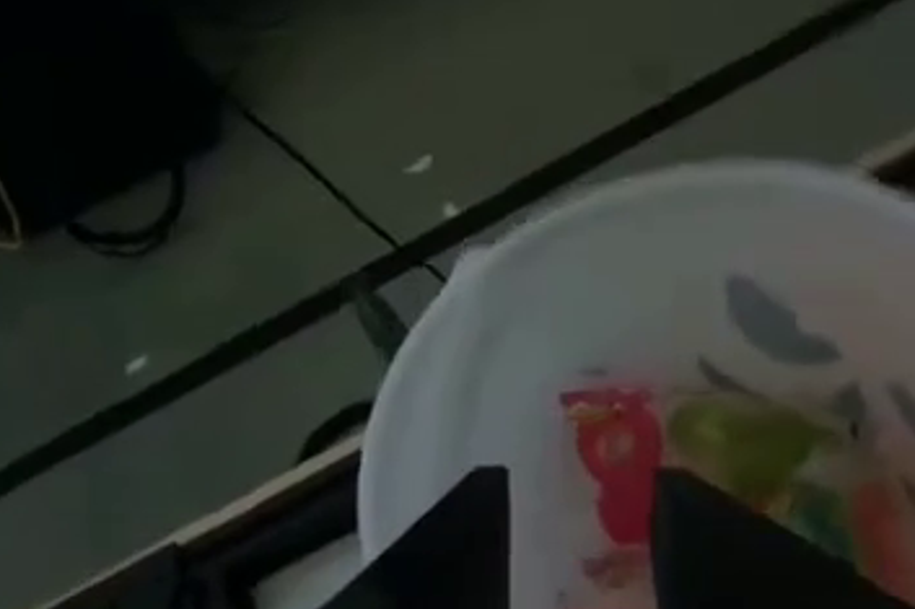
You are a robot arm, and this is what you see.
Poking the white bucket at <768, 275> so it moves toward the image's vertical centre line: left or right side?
right
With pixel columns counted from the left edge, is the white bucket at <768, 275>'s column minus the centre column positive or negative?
positive
